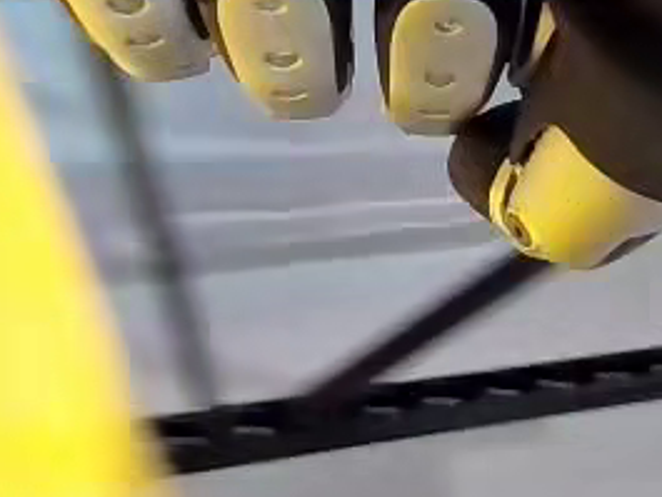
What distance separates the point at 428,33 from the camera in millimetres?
119

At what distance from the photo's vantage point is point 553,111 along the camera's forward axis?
92mm

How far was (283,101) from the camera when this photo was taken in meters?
0.14

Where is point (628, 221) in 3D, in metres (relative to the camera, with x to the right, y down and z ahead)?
(0.040, -0.003, 0.097)

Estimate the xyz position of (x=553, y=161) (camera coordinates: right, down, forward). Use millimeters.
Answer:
(30, -11, 98)

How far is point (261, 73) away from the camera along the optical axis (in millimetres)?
134

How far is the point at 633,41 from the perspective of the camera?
0.220 feet

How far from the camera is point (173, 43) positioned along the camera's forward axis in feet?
0.43

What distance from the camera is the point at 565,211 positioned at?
104mm

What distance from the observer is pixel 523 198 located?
115 mm

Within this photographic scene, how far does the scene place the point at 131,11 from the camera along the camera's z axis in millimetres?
128
